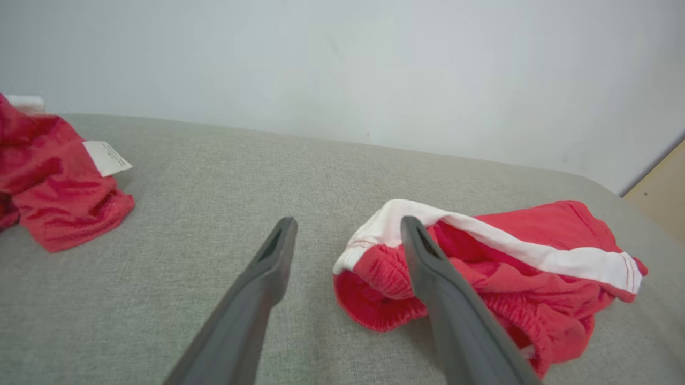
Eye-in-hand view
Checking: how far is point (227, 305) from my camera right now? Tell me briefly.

About 0.064 meters.

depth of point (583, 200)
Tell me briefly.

Maybe 0.437 meters.

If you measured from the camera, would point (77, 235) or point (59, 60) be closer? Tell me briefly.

Closer: point (77, 235)

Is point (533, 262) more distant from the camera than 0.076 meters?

Yes

